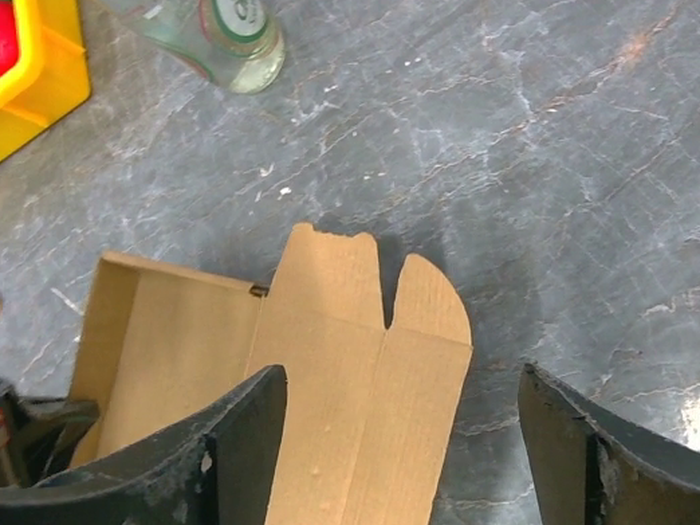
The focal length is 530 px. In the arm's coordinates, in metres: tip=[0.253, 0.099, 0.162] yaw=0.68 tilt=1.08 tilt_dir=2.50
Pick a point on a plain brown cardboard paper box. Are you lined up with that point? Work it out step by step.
Plain brown cardboard paper box: pixel (173, 336)
Going straight down, the gripper lands at: (520, 385)
Gap right in the image ~ -0.227 m
Gap up in the image ~ 0.036 m
Image right, in the arm's axes = (cos(yaw), sin(yaw)) = (cos(0.68), sin(0.68)) = (0.778, 0.629)
Image up, in the arm's axes = (-sin(yaw), cos(yaw)) = (-0.629, 0.778)
Move = gap right * image right + gap up * image up = -0.227 * (0.778, 0.629) + 0.036 * (-0.629, 0.778) = (-0.199, -0.115) m
Goal = tip + move = (0.253, 0.099) + (-0.199, -0.115) = (0.054, -0.016) m
Distance to move = sqrt((-0.199)**2 + (-0.115)**2) = 0.230 m
Lined up (within 0.02 m)? 0.230 >= 0.02, so no
